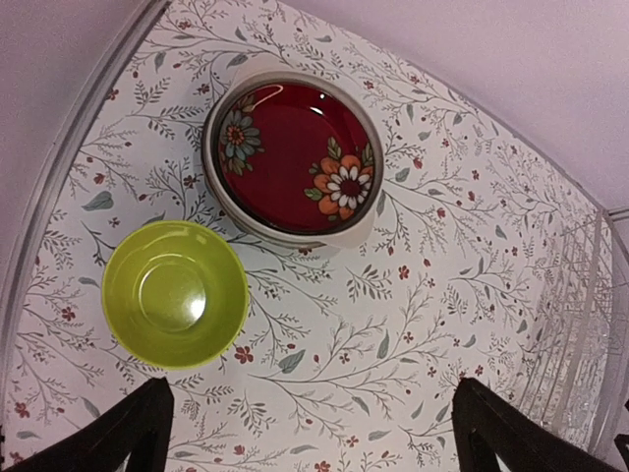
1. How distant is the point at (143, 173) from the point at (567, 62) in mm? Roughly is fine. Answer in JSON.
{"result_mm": 607}
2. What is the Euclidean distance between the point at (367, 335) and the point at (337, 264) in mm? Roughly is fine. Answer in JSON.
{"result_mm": 88}
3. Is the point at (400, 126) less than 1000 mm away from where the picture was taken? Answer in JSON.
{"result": true}
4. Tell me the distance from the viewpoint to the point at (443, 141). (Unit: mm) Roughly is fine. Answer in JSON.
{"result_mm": 457}
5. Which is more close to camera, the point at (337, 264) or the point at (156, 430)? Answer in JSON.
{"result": "point at (156, 430)"}
